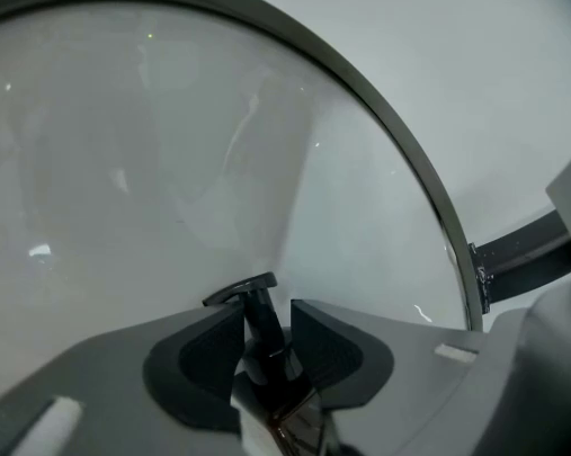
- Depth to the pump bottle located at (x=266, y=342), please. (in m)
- 0.095 m
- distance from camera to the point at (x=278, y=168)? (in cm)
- 8.7 cm
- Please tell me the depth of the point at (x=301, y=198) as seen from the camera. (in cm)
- 9.4 cm
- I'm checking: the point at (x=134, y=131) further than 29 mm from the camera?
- yes
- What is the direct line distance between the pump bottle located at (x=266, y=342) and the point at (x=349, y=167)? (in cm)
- 11.8 cm
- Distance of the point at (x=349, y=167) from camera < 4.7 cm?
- no
